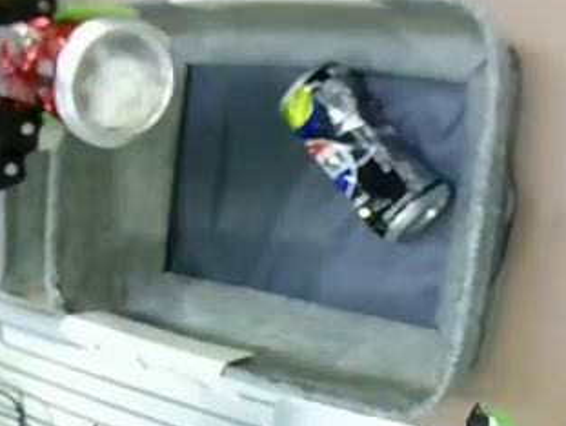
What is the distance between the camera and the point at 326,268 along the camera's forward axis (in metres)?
0.457

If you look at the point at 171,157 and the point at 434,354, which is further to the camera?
the point at 171,157

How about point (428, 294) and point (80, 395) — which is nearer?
point (428, 294)

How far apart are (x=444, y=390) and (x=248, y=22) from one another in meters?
0.269

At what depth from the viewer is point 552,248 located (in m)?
0.394

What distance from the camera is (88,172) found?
18.36 inches

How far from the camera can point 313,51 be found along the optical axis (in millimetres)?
445

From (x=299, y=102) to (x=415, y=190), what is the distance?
9.1 cm

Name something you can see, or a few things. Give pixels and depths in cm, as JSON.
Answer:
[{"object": "dark blue-black can", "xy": [364, 153], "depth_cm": 39.8}, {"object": "crushed red can", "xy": [70, 68], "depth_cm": 22.8}]

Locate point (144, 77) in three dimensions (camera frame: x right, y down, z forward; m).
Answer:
(-0.053, -0.053, 0.251)

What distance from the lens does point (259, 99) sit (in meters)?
0.474

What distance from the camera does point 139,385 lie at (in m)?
0.712

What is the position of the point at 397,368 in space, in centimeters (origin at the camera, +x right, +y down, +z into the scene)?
(7.3, 9.7, 40.6)

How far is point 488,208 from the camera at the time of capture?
1.047 feet

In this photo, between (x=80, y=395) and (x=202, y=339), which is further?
(x=80, y=395)

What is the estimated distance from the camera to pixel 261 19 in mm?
430

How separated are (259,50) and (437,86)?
0.129m

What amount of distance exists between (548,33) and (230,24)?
0.693 feet
